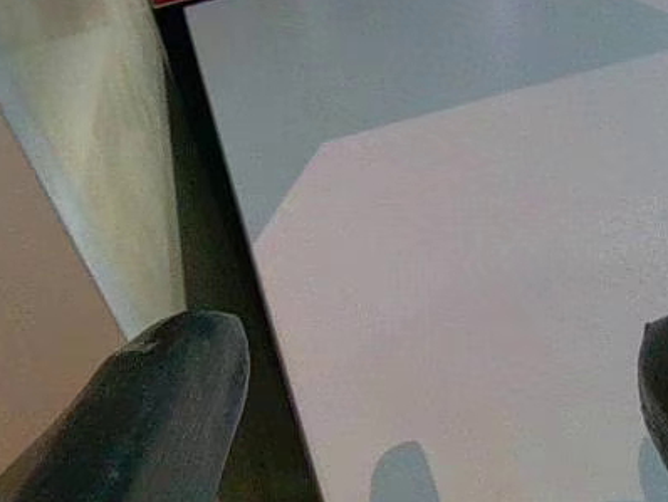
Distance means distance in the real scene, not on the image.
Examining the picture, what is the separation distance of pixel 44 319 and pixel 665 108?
11.78 inches

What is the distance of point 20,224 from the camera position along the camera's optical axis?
0.202 metres

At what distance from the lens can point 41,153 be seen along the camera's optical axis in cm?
20.5

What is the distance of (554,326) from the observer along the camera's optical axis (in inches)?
9.10

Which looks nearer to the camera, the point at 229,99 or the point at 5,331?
the point at 5,331

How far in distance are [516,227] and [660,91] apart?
0.141 meters

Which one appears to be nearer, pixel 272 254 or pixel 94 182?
pixel 94 182

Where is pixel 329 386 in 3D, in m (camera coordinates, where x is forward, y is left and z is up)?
(0.233, 0.001, -0.047)

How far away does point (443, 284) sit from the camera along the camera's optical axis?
26.4cm

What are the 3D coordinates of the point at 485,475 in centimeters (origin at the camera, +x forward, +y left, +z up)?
(19.1, -4.4, -6.5)

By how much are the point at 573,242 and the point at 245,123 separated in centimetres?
23.8

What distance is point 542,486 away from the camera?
18.3cm

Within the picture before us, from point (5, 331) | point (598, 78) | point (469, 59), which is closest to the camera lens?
point (5, 331)

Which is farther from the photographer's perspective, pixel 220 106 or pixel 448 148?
pixel 220 106

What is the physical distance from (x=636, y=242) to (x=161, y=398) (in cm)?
22.9

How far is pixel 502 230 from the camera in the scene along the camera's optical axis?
0.928 ft

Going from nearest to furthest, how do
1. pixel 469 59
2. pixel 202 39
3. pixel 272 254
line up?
pixel 272 254 → pixel 469 59 → pixel 202 39

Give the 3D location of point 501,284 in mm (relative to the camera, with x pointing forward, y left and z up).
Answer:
(256, -64, -13)

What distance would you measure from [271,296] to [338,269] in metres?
0.030

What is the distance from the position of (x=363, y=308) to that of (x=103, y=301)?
0.309 ft

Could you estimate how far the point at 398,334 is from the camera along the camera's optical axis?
24.7 centimetres

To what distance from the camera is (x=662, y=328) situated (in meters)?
0.094

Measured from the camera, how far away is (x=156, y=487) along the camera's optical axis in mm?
70
